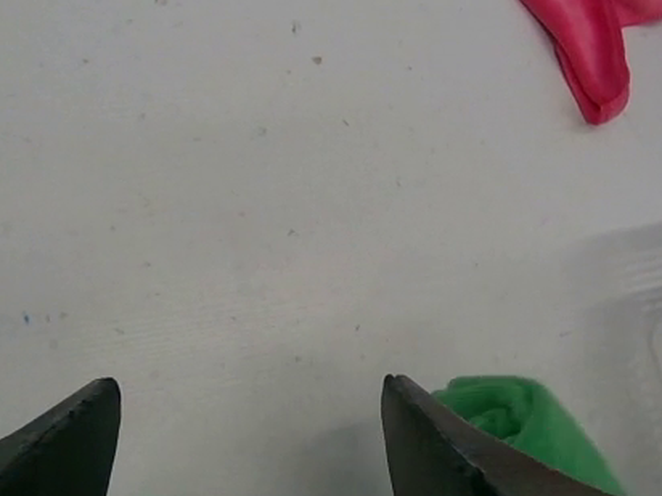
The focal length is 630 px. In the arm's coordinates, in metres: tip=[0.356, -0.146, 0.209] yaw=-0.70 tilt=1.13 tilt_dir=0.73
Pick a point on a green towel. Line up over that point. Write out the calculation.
Green towel: at (518, 411)
Where the gripper would land: (153, 420)
Gap right in the image: about 0.128 m
Gap up in the image: about 0.000 m
Image right, in the arm's axes = (cos(yaw), sin(yaw)) = (cos(-0.70), sin(-0.70)) = (0.765, -0.644)
Image up, in the arm's axes = (-sin(yaw), cos(yaw)) = (0.644, 0.765)
Move = gap right * image right + gap up * image up = 0.128 * (0.765, -0.644) + 0.000 * (0.644, 0.765) = (0.098, -0.082) m
Target = tip + move = (0.356, -0.146) + (0.098, -0.082) = (0.454, -0.228) m
Length of the move = sqrt(0.098^2 + (-0.082)^2) = 0.128 m
Lined up already (within 0.02 m)? 0.128 >= 0.02, so no
